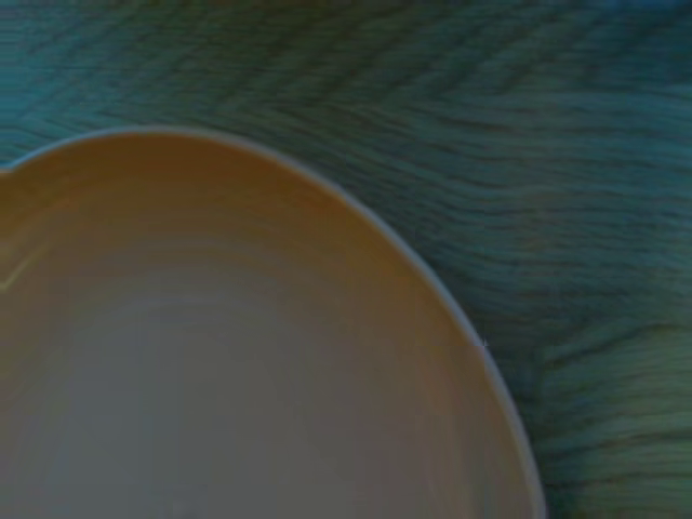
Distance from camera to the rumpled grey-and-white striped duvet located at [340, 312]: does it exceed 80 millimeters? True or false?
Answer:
no rumpled grey-and-white striped duvet visible
